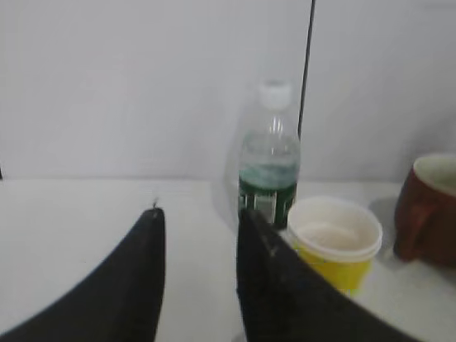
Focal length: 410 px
If the red mug at (425, 210) were moved to the other side of the yellow cup at (335, 235), which way would it travel in the picture, right or left?

Left

If you sort the yellow cup at (335, 235) and the red mug at (425, 210) by x ascending, which is at index 0, the red mug at (425, 210) or the yellow cup at (335, 235)?

The yellow cup

